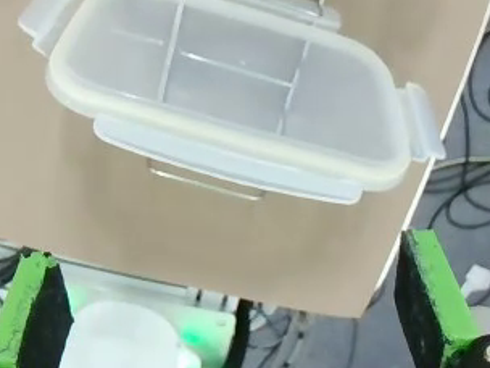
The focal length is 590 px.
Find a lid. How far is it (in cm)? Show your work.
Location: (210, 84)
Endpoints: (28, 31), (441, 149)
Size in the image = √((441 − 28)² + (149 − 31)²) = 430 px
Actual size ≈ 22.2 cm
Depth = focal length × actual size / size in the image = 590 × 22.2 / 430 = 30.5 cm
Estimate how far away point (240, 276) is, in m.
0.464
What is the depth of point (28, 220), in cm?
44.6
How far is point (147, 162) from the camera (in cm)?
43.2
